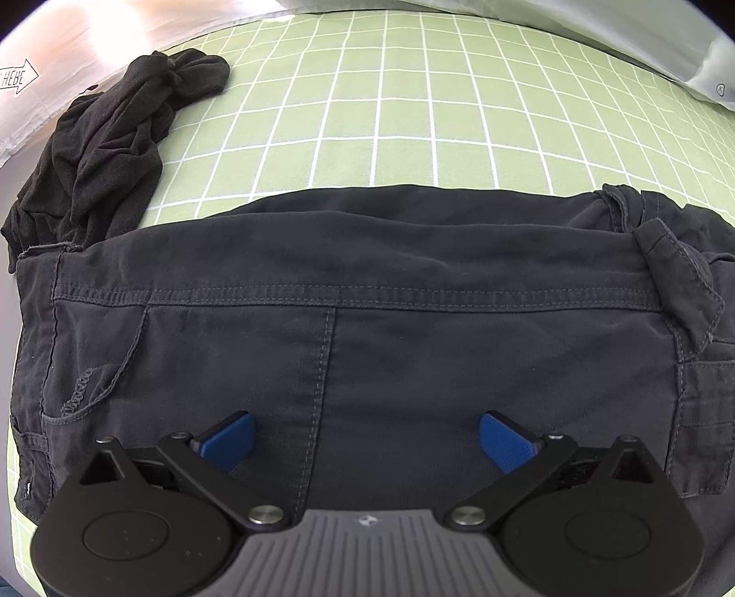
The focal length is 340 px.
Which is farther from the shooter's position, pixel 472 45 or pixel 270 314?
pixel 472 45

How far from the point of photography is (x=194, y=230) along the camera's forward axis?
16.3cm

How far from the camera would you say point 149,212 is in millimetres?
212

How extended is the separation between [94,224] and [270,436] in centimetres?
22.0

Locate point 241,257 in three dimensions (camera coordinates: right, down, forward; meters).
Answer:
(-0.063, -0.035, 0.161)

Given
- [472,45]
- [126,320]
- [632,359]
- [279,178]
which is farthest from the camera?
[472,45]

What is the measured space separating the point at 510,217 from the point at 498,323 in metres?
0.06

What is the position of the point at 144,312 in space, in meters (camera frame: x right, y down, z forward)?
(-0.122, -0.009, 0.159)

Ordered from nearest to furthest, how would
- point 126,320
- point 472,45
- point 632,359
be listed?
1. point 632,359
2. point 126,320
3. point 472,45

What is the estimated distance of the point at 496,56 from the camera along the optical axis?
0.24 m

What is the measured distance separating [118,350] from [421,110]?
0.26m

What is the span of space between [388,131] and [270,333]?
0.16 m

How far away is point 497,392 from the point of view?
0.14m

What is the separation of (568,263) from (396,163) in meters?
0.12

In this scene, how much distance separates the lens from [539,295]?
0.15 meters

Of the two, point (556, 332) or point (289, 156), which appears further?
point (289, 156)

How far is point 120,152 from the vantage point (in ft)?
0.60

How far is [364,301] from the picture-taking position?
0.15 metres

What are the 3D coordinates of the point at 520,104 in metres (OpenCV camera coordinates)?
(0.126, -0.185, 0.214)

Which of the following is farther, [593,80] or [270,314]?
[593,80]

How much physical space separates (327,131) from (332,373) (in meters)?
0.18

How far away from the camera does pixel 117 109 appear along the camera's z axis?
0.19 metres

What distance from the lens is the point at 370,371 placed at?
0.474ft
